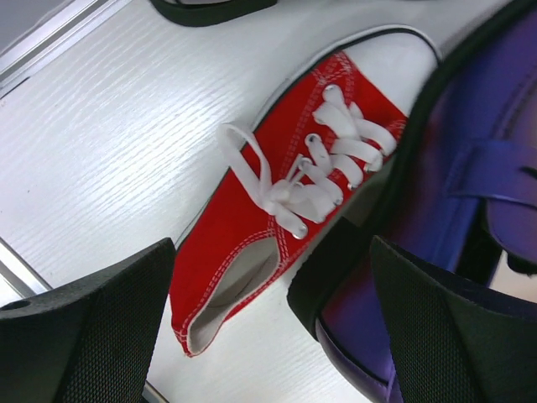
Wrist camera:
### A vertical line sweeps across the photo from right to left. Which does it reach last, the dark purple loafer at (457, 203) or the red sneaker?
The red sneaker.

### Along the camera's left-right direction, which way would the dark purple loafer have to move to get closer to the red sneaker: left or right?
Left.

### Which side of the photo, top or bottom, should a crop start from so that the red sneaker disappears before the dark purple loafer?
Top.

